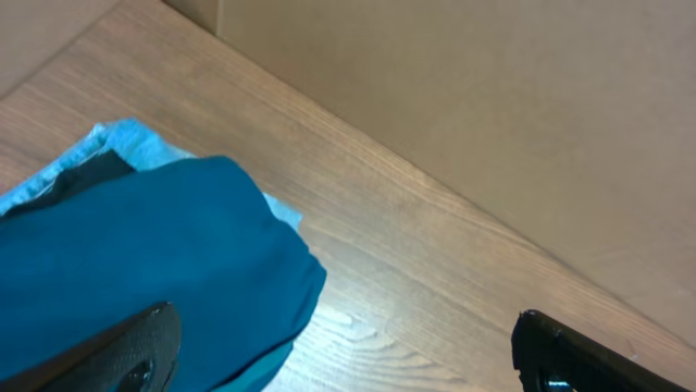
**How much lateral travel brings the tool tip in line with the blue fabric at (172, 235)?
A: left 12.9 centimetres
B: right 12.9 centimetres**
A: left 12.9 centimetres

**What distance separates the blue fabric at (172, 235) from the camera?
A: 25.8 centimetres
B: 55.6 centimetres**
A: 25.8 centimetres

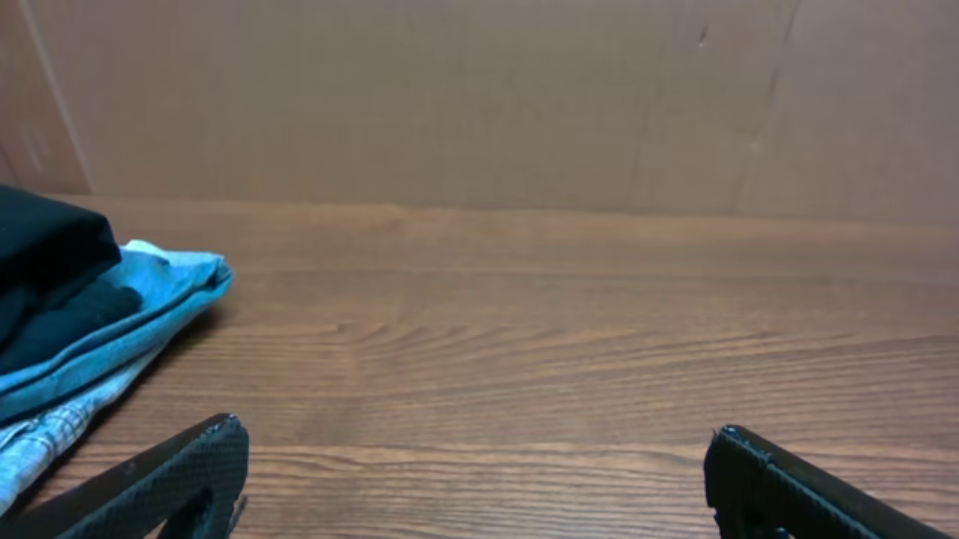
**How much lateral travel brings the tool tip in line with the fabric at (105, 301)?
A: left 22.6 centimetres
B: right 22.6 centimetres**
A: left 22.6 centimetres

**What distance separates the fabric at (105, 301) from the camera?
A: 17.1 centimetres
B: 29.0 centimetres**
B: 29.0 centimetres

